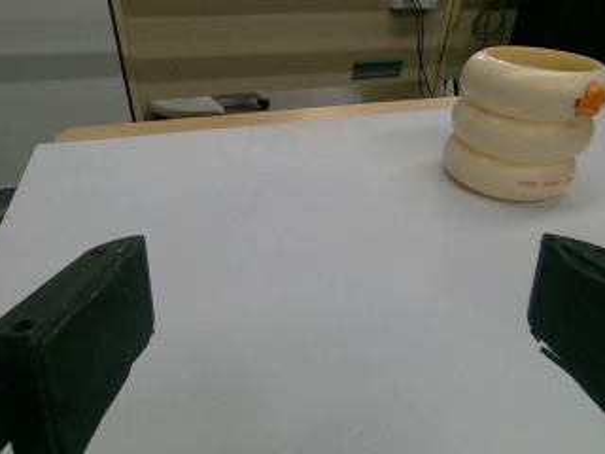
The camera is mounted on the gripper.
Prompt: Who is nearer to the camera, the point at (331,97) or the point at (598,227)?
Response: The point at (598,227)

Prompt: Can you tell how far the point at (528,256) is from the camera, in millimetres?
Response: 272 mm

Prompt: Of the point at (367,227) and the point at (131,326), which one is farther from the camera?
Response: The point at (367,227)

